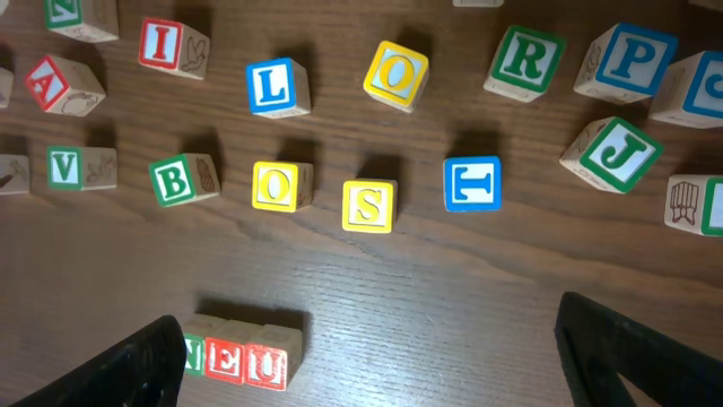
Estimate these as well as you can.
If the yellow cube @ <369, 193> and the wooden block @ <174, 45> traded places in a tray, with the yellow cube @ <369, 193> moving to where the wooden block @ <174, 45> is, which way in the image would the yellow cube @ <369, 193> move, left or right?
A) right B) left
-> B) left
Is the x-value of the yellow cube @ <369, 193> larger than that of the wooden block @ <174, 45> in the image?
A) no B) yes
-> B) yes
